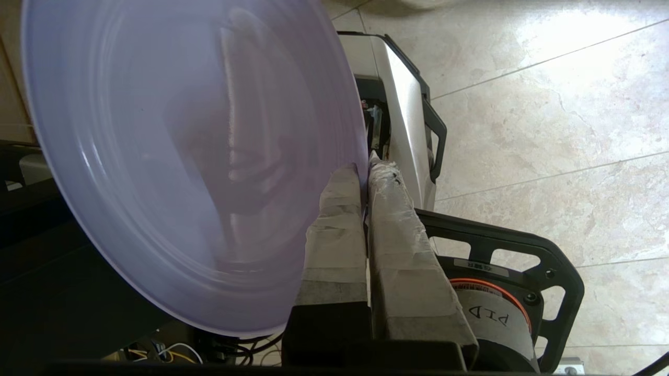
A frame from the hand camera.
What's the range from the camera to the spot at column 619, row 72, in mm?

845 mm from the camera.

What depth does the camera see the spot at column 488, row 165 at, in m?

Around 1.048 m.

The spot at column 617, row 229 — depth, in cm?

Its depth is about 100.1 cm.

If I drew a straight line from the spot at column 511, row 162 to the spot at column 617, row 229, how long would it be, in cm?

Estimated: 37.1 cm.

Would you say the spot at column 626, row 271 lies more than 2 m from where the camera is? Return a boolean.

False

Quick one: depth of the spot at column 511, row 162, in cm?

It's roughly 102.1 cm from the lens.

